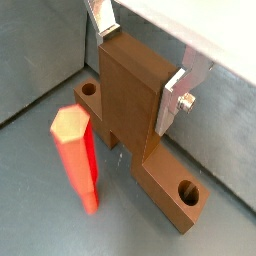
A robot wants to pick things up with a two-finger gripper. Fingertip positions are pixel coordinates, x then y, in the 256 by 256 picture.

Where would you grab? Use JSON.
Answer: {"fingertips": [[48, 173], [109, 146]]}

